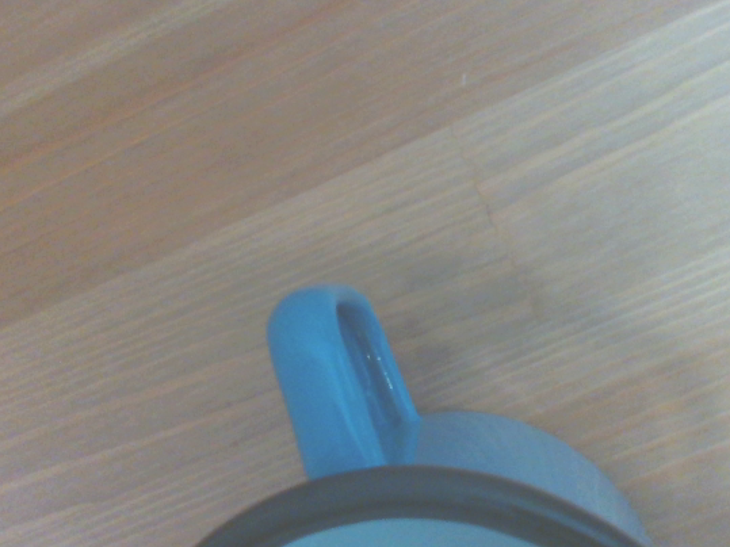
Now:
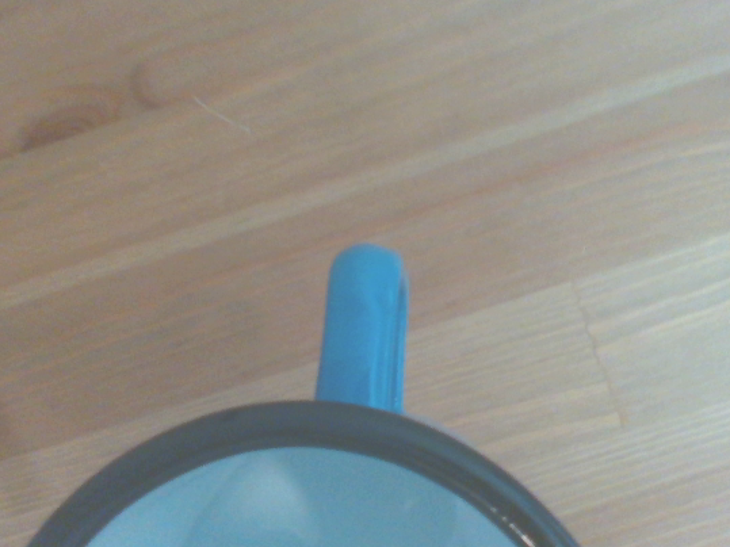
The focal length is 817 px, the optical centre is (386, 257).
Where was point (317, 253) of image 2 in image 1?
[107, 130]
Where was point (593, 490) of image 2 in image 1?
[505, 408]
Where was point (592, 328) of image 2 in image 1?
[484, 186]
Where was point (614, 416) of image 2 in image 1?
[524, 304]
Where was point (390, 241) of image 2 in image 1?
[201, 101]
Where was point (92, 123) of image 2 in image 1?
out of view
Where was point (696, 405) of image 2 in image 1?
[639, 276]
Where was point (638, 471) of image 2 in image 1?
[564, 376]
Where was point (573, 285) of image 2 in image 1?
[453, 129]
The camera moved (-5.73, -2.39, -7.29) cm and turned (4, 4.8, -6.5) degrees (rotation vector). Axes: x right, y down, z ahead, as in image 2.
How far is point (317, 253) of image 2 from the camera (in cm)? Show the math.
Same point in image 1: (107, 130)
Lens distortion: small
With the camera's turn undone = (107, 130) rotated by (-4, -4.8, 6.5) degrees = (45, 149)
Shift in x = 45 − 317 = -272 px
Pixels from centre = 45 − 386 = -341 px
Depth = (focal length × move right − pixels from centre × move ahead) / shift = (817 × (-5.73) − (-341) × (-7.29)) / (-272) = (-4681.41 − 2485.89) / (-272) = -7167.3 / (-272) = 26.4 cm
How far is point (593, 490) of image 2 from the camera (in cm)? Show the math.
Same point in image 1: (505, 408)
Lens distortion: small
With the camera's turn undone = (505, 408) rotated by (-4, -4.8, 6.5) degrees = (416, 475)
Shift in x = 416 − 593 = -177 px
Pixels from centre = 416 − 386 = 30 px
Depth = (focal length × move right − pixels from centre × move ahead) / shift = (817 × (-5.73) − 30 × (-7.29)) / (-177) = (-4681.41 − (-218.7)) / (-177) = -4462.71 / (-177) = 25.2 cm
